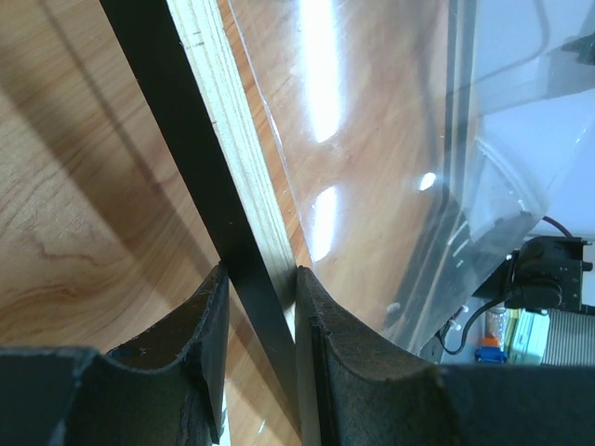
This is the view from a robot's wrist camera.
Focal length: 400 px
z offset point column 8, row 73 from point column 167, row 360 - 3.4 cm
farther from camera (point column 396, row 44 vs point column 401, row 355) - point column 396, row 44
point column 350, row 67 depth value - 27.0 cm
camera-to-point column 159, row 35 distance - 8.4 cm
